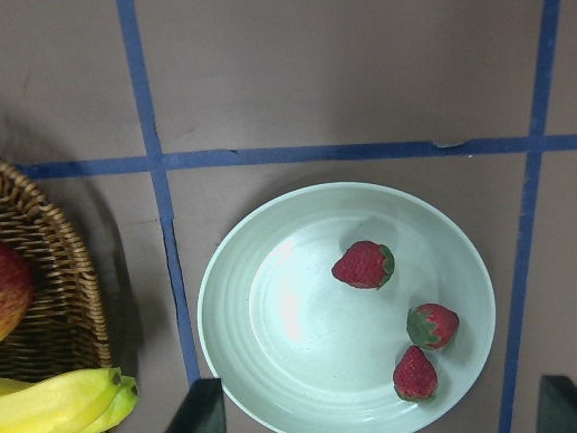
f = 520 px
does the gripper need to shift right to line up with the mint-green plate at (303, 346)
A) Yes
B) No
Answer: B) No
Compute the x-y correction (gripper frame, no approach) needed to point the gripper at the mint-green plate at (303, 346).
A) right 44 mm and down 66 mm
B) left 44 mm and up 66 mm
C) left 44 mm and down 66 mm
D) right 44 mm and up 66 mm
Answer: C) left 44 mm and down 66 mm
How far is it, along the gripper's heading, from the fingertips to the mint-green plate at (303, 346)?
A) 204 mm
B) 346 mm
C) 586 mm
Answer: A) 204 mm
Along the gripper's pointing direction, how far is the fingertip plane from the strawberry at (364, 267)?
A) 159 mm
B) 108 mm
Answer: A) 159 mm
